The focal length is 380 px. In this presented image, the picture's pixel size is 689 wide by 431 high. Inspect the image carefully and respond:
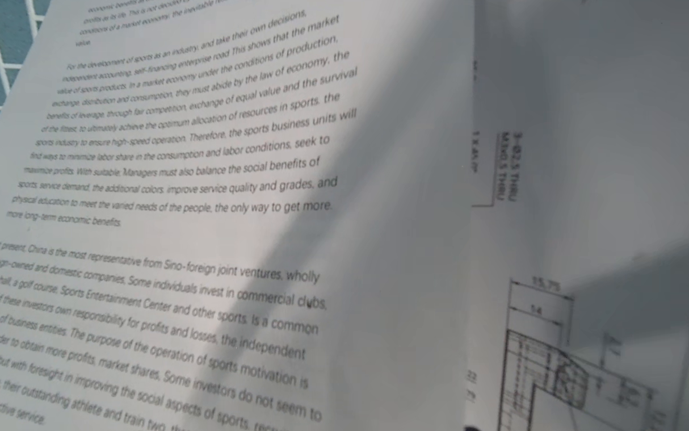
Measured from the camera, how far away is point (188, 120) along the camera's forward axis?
6.02 inches

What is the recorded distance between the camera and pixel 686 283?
0.09m

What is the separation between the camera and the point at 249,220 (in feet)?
0.41

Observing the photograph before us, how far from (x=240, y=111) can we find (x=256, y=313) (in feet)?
0.23

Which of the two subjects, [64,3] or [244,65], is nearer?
[244,65]

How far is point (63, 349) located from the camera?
0.14 m

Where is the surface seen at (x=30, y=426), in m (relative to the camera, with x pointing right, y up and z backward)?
(-0.119, -0.074, -0.127)

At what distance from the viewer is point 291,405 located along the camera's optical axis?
0.369 feet

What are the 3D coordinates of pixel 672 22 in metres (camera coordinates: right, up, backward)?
(0.063, 0.035, -0.085)

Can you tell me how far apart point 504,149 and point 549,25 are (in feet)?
0.10

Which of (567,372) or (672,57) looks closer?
(672,57)

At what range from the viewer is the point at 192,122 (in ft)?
0.50

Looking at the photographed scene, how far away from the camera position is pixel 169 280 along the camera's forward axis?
0.13 metres

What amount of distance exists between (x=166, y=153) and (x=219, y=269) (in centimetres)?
5.8

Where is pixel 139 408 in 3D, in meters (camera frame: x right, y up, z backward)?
(-0.072, -0.063, -0.122)

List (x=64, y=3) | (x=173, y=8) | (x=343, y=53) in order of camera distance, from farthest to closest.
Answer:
(x=64, y=3), (x=173, y=8), (x=343, y=53)

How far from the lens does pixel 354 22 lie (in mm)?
132

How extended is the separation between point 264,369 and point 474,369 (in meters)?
0.07

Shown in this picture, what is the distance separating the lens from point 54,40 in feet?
0.66

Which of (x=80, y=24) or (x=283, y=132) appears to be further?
(x=80, y=24)

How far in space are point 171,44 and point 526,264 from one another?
0.551 ft

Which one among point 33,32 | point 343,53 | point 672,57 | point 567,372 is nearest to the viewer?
point 672,57

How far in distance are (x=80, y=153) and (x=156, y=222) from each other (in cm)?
6.5
